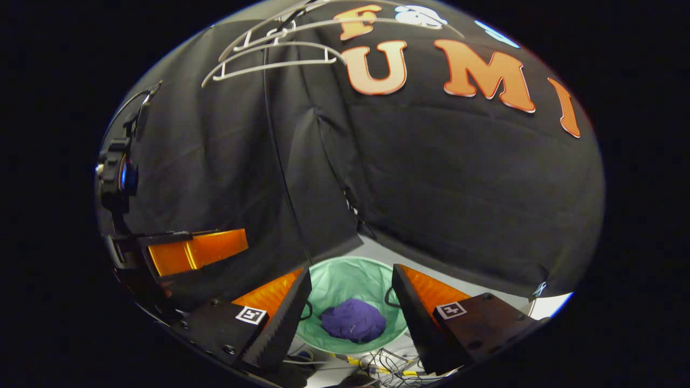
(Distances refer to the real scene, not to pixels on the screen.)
The Euclidean distance from the spot at pixel (x=336, y=245) to the spot at pixel (x=435, y=203) measures 87 centimeters.
Between the spot at pixel (x=345, y=233) and the spot at pixel (x=290, y=299), the one closer to the camera is the spot at pixel (x=290, y=299).
Compared with the spot at pixel (x=435, y=203), the spot at pixel (x=317, y=189) is farther from the lens by 31 centimeters.
When the spot at pixel (x=232, y=166) and the spot at pixel (x=336, y=245) are compared by distance to the camera, the closer is the spot at pixel (x=232, y=166).
The estimated depth of the spot at pixel (x=357, y=122) from the camera is 79 centimeters.
